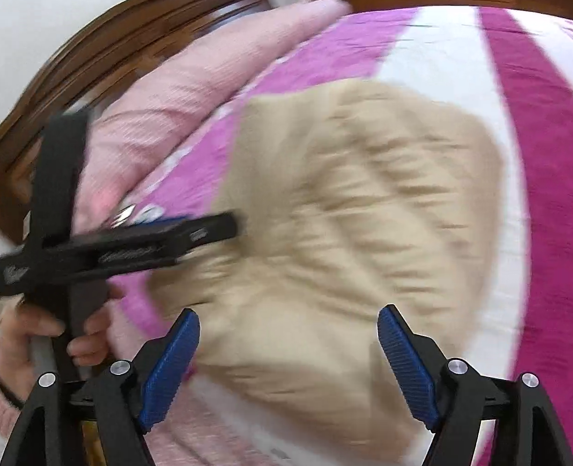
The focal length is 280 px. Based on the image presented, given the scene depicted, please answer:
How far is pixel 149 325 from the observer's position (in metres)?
0.39

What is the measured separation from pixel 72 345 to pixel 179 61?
900mm

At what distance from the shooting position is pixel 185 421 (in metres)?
0.26

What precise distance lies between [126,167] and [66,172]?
23.14 inches

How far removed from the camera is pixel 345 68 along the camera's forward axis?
2.105ft

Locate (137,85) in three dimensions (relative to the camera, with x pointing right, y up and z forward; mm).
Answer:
(-473, 472, 713)

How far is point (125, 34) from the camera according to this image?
89.3 centimetres

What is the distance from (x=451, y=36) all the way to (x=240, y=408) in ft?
3.33

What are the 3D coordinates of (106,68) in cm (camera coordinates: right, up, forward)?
(-78.7, 72.4, 88.0)

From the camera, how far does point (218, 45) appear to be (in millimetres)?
788

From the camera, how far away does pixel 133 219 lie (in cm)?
56.8

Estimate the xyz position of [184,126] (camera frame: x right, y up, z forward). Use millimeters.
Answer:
(-293, 304, 726)

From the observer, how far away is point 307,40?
40.52 inches

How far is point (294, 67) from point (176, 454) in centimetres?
100.1

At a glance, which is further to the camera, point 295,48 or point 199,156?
point 295,48

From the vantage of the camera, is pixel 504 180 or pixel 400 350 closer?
pixel 400 350

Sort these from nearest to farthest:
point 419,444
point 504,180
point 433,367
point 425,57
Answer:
point 433,367
point 419,444
point 504,180
point 425,57

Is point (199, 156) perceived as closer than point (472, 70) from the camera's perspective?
No

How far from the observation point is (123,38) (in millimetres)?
891

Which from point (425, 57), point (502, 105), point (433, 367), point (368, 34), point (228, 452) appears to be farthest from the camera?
point (368, 34)

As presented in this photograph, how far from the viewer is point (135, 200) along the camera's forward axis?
63.7 centimetres

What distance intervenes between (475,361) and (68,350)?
0.31 m
